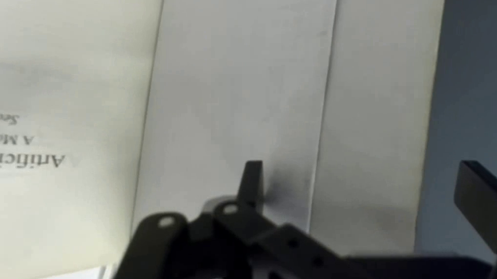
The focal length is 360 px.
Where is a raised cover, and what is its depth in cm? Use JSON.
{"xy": [377, 89], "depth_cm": 13.9}
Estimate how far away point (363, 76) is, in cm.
14.1
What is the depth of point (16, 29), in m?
0.173
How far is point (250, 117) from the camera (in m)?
0.172
